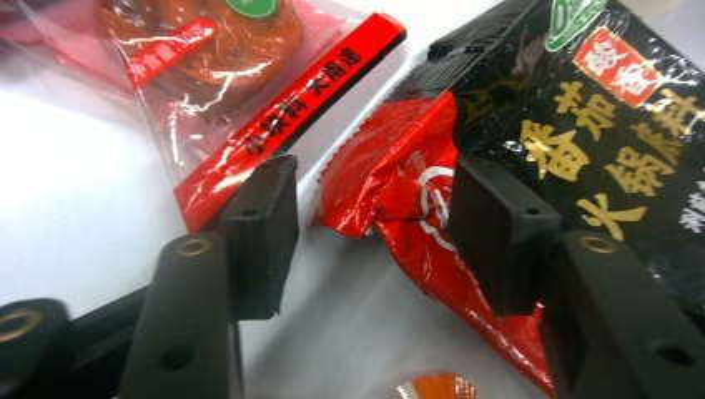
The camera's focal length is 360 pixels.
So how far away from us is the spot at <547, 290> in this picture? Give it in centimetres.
6.4 centimetres

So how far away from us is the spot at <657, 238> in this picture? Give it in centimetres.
10.9 centimetres

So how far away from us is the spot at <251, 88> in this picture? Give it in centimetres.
11.1 centimetres

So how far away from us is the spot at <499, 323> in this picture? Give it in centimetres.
9.0 centimetres

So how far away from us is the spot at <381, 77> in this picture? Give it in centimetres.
14.1 centimetres

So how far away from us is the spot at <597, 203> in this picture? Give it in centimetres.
11.2 centimetres

